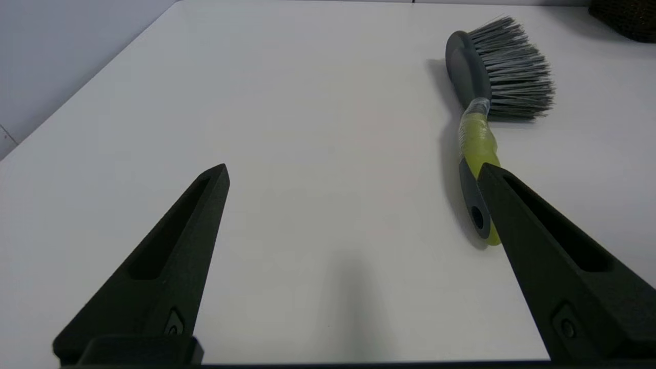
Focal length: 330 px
distance to the spot at (82,86) minus distance to the spot at (120,214) (cm) = 14.2
the brush seen at (479,128) camera distance (cm) = 25.7
deeper of the spot at (465,221) and the spot at (629,111) = spot at (629,111)
3D dist the brush seen at (479,128) to the spot at (120,214) (cm) = 27.3
